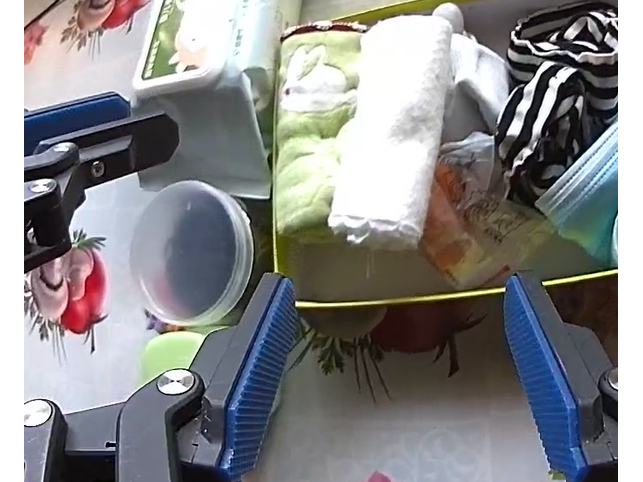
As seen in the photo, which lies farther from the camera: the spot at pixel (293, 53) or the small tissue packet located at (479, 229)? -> spot at pixel (293, 53)
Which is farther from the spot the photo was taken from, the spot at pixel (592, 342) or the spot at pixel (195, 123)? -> spot at pixel (195, 123)
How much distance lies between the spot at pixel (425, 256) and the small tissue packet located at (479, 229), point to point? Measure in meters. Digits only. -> 0.029
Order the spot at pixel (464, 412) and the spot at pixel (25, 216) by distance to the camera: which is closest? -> spot at pixel (25, 216)
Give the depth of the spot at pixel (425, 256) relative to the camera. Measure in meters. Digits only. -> 0.227
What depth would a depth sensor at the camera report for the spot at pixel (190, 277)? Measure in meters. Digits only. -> 0.239
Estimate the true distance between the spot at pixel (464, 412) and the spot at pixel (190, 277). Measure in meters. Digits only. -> 0.149
